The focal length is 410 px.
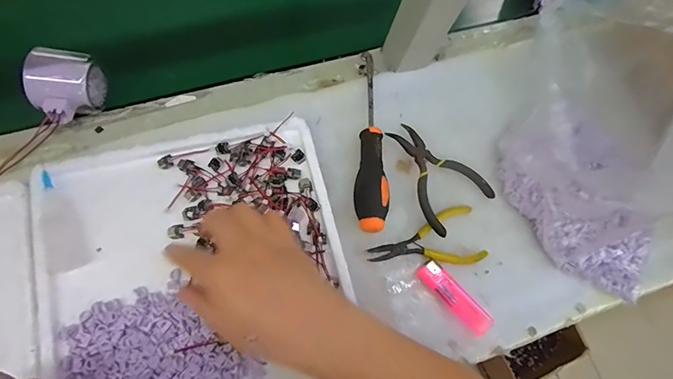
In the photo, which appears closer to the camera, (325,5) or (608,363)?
(325,5)

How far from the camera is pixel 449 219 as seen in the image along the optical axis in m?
0.41

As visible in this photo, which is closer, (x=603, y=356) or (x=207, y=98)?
(x=207, y=98)

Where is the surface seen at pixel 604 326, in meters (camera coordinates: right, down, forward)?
(1.260, 0.642, 1.987)

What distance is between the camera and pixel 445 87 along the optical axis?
0.46 m

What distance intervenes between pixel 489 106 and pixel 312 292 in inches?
11.59

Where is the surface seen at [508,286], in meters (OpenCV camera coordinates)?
(0.165, 0.093, 0.403)

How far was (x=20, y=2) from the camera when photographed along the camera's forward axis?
43.9 centimetres

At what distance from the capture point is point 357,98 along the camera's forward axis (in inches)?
17.21

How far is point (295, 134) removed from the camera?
406 mm

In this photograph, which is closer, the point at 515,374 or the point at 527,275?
the point at 527,275

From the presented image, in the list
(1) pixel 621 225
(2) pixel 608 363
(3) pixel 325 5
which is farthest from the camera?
(2) pixel 608 363

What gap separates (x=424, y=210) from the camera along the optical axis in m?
0.40

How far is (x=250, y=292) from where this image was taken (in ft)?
0.91

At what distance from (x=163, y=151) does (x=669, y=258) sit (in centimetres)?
52.3

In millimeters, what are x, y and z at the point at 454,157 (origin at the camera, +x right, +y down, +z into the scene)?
(121, -33, 426)

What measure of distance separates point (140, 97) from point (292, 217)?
214 mm

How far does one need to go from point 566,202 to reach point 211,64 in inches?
15.71

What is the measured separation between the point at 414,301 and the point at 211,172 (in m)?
0.23

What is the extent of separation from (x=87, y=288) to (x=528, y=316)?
39.7cm

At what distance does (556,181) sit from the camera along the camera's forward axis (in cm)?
41.1

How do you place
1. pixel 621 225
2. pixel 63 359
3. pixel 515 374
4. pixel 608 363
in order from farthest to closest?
pixel 608 363 → pixel 515 374 → pixel 621 225 → pixel 63 359

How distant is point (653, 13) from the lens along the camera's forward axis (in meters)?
0.27
